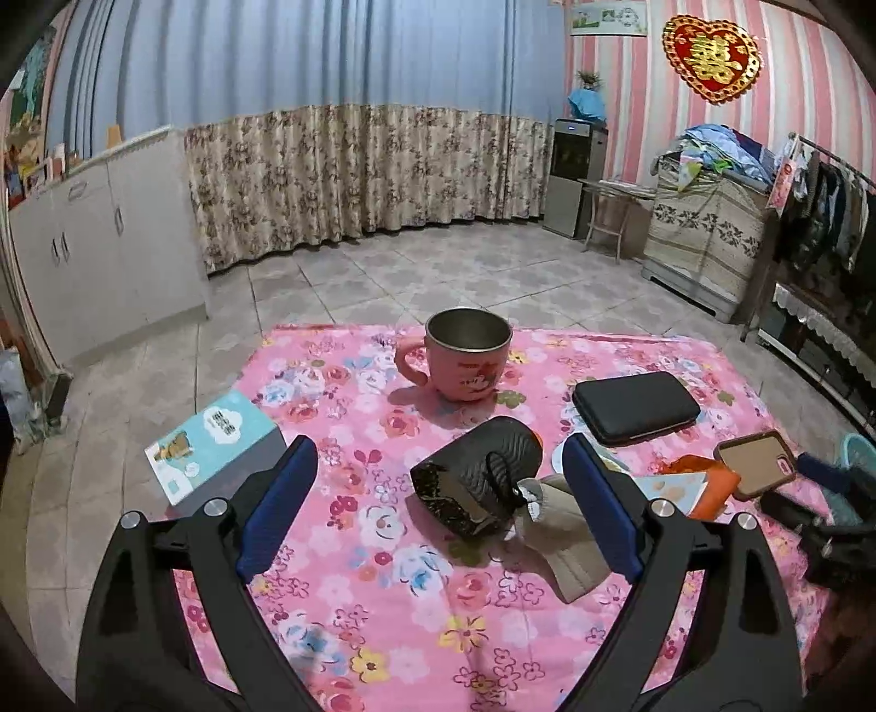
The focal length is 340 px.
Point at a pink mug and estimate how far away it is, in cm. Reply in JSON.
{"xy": [466, 362], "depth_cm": 28.2}
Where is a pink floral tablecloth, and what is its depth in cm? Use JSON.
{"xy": [384, 575], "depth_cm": 18.4}
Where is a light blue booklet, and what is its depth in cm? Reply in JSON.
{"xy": [214, 444], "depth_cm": 20.5}
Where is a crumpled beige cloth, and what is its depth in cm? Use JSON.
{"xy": [564, 526], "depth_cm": 17.3}
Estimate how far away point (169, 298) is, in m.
1.191
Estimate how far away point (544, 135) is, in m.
2.404
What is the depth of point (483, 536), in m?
0.211
